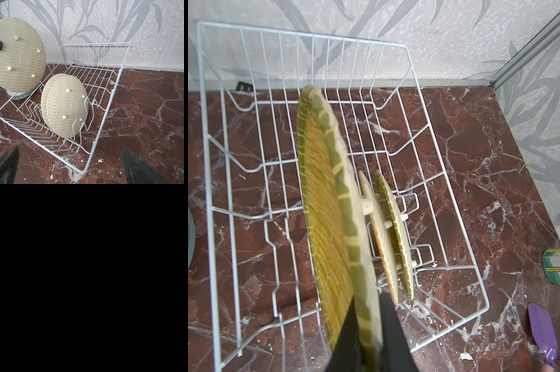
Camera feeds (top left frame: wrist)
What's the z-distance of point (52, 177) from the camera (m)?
Depth: 0.271 m.
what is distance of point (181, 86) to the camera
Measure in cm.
Depth: 44.4 cm.
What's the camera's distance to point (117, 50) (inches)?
It's roughly 21.2 in from the lens.
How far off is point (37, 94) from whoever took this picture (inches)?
Depth: 19.2 in.
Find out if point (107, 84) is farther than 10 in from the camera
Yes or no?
Yes.
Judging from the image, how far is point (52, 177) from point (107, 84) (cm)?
Approximately 37.0 cm.
